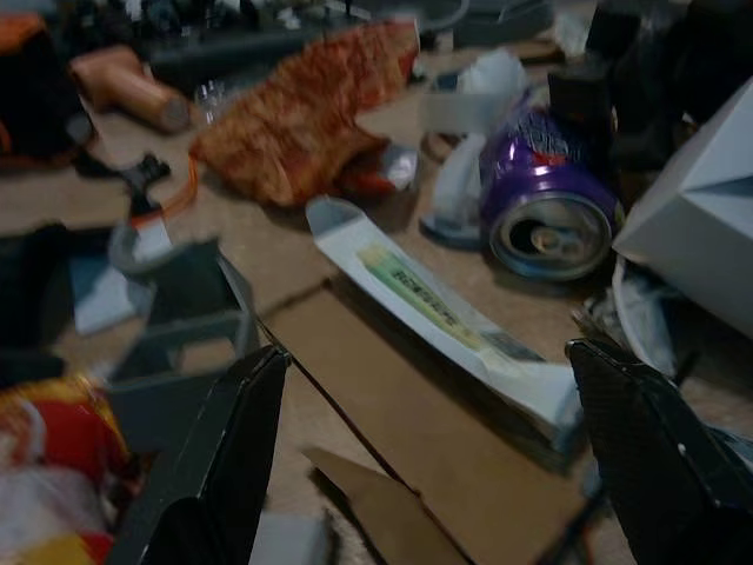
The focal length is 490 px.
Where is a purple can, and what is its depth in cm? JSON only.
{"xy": [550, 217], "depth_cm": 21.5}
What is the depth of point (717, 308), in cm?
18.6
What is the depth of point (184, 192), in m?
0.320
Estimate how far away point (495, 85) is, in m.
0.299
